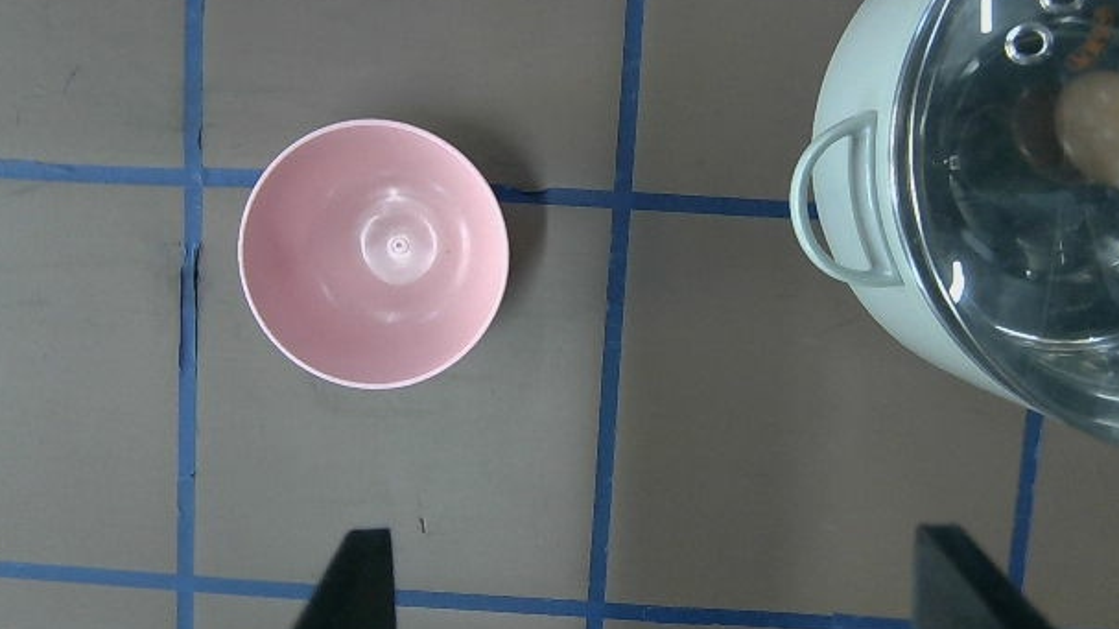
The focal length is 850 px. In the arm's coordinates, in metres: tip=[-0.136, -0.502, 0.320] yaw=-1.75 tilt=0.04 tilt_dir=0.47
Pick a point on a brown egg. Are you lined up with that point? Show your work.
Brown egg: pixel (1112, 122)
Going straight down, the gripper lands at: (617, 300)
Offset right in the image ≈ 0.240 m
Offset up in the image ≈ 0.094 m
Image right, in the arm's axes = (cos(yaw), sin(yaw)) = (cos(-1.75), sin(-1.75)) = (-0.178, -0.984)
Image up, in the arm's axes = (-sin(yaw), cos(yaw)) = (0.984, -0.178)
Move = offset right · image right + offset up · image up = 0.240 · (-0.178, -0.984) + 0.094 · (0.984, -0.178) = (0.050, -0.253) m
New position = tip + move = (-0.136, -0.502) + (0.050, -0.253) = (-0.086, -0.755) m
Distance to move = √(0.050² + (-0.253)²) = 0.258 m
Lined up (within 0.02 m)? 0.258 ≥ 0.02, so no
